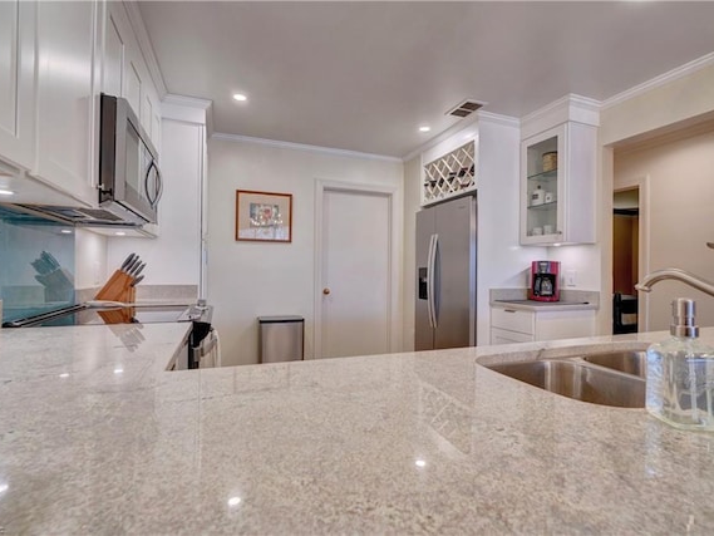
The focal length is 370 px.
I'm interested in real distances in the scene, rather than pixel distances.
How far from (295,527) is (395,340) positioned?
12.6 feet

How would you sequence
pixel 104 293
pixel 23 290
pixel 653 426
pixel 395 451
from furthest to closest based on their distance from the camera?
pixel 104 293 → pixel 23 290 → pixel 653 426 → pixel 395 451

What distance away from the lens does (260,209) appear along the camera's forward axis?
139 inches

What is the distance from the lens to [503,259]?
3.04 m

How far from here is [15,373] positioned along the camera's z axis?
2.64ft

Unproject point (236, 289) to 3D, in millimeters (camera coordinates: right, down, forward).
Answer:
(-1129, 200, 3466)

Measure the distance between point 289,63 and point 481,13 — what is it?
3.69 ft

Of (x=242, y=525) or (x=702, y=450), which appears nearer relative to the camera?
(x=242, y=525)

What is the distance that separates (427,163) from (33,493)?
365 centimetres

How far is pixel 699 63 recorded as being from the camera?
2116 millimetres

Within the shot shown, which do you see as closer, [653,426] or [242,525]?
[242,525]

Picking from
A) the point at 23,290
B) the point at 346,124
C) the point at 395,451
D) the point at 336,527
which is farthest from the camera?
the point at 346,124

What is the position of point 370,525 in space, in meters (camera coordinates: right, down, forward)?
(0.01, 0.23, 0.32)

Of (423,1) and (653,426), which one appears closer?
(653,426)

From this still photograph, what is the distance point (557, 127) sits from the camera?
2.74m

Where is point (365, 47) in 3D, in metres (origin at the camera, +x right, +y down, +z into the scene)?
(0.05, -1.25, 2.07)

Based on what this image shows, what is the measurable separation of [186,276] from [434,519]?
261cm

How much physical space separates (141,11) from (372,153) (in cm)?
244

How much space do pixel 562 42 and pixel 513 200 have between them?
4.23 ft

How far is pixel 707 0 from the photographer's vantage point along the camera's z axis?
65.0 inches

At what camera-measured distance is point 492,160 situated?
9.80 feet

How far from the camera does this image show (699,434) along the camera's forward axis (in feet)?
1.73

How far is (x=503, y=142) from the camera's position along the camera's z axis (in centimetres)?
303
